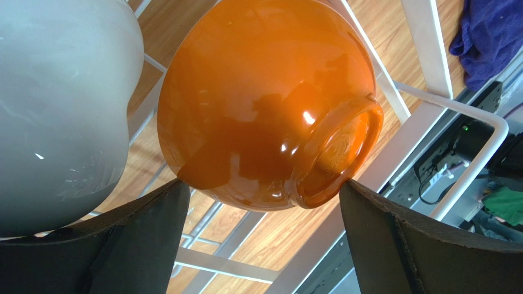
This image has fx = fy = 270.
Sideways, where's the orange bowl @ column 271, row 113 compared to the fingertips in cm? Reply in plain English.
It's 0.3 cm to the right.

